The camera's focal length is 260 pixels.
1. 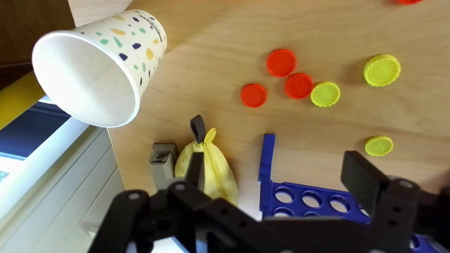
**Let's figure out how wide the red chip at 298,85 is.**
32mm

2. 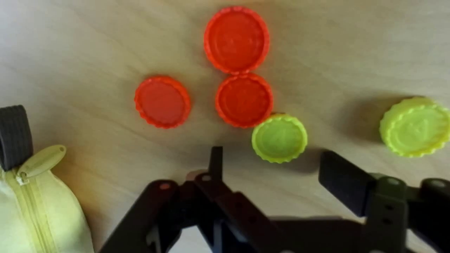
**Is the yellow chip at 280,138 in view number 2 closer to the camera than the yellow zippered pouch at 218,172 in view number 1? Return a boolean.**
true

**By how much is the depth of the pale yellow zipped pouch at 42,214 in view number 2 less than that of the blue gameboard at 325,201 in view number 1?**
163mm

